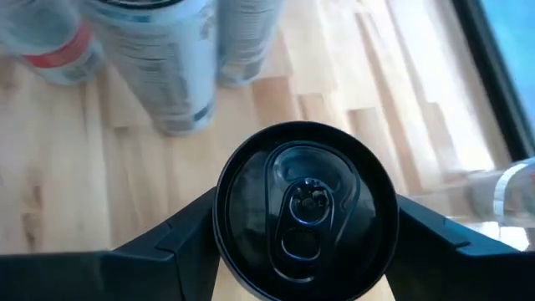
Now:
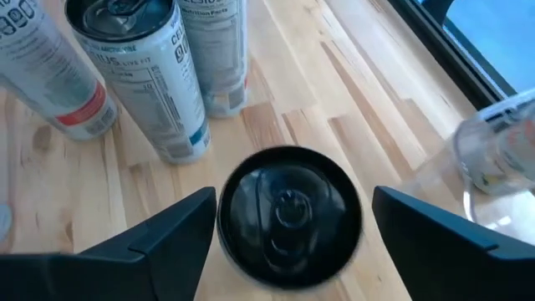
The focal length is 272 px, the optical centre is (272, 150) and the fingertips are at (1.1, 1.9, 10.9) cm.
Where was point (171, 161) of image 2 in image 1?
[166, 132]
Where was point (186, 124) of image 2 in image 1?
[194, 103]
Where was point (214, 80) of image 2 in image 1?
[233, 47]
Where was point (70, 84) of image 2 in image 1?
[45, 19]
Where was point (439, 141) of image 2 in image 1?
[453, 157]
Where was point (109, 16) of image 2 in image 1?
out of view
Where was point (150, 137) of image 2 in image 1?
[146, 107]
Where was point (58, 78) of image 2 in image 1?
[28, 9]
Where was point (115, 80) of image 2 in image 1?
[116, 52]
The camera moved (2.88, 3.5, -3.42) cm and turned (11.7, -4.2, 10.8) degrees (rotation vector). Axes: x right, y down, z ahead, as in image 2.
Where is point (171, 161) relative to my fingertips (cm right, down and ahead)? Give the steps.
Match in image 1: (166, 132)
Lens distortion: small
Corrected for the turn = (166, 132) rotated by (-11.7, 4.2, -10.8) degrees = (191, 205)
Parallax in y = 205 - 161 = 44 px
Pixels from centre = 205 - 150 = 55 px
Depth = (focal length * move down - pixels from centre * move ahead) / parallax = (272 * 3.5 - 55 * (-3.42)) / 44 = (952 - (-188.1)) / 44 = 1140.1 / 44 = 25.9 cm
Right of the camera = (x - centre x) * depth / focal length = (171 - 272) * 25.9 / 272 = -9.6 cm
Down from the camera = (y - centre y) * depth / focal length = (161 - 150) * 25.9 / 272 = 1.0 cm
From the fingertips = (right, down, depth) - fingertips = (-9.6, 1.0, 25.9) - (1.1, 1.9, 10.9) = (-10.7, -0.9, 15.0) cm
Between the fingers? no
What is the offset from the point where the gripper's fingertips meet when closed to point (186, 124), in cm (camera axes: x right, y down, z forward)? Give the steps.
Match in image 1: (194, 103)
Lens distortion: small
Corrected for the turn = (194, 103) rotated by (-11.7, 4.2, -10.8) degrees = (214, 172)
Parallax in y = 172 - 124 = 48 px
Pixels from centre = 172 - 150 = 22 px
Depth = (focal length * move down - pixels from centre * move ahead) / parallax = (272 * 3.5 - 22 * (-3.42)) / 48 = (952 - (-75.24)) / 48 = 1027.24 / 48 = 21.4 cm
Right of the camera = (x - centre x) * depth / focal length = (186 - 272) * 21.4 / 272 = -6.8 cm
Down from the camera = (y - centre y) * depth / focal length = (124 - 150) * 21.4 / 272 = -2.0 cm
From the fingertips = (right, down, depth) - fingertips = (-6.8, -2.0, 21.4) - (1.1, 1.9, 10.9) = (-7.9, -3.9, 10.5) cm
Between the fingers? no
